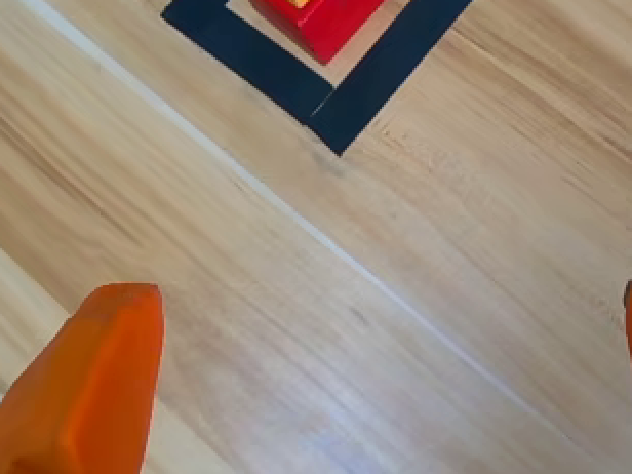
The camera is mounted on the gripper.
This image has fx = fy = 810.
[request] Camera-to-spot at (x=481, y=198) range, in meters?
[reply] Depth: 0.305 meters.
[request] Depth of the spot at (x=101, y=220) from the viewer, in meters?
[reply] 0.339 meters or so.
[request] the depth at the spot at (x=612, y=390), in meters?
[reply] Somewhere near 0.283 meters.
[request] please estimate depth for the spot at (x=265, y=280)
Measure in meters.
[reply] Close to 0.318 meters.
[request] Give the 3D distance separating the spot at (x=548, y=380) and the spot at (x=101, y=220). Measure in meters.
[reply] Close to 0.190 meters.
[request] Give me the range from the camera to the spot at (x=220, y=462). Measure in meters.
[reply] I'd say 0.310 meters.
